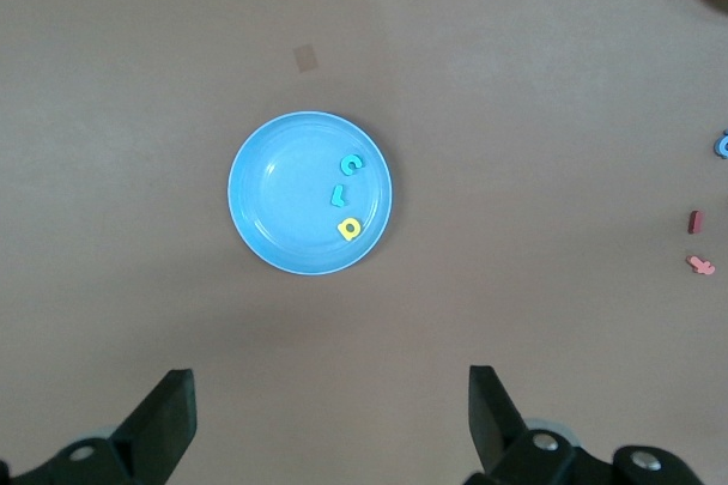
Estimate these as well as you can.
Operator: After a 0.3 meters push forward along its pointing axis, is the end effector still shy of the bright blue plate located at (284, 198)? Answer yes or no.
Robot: yes
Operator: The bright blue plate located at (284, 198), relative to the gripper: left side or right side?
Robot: Left!
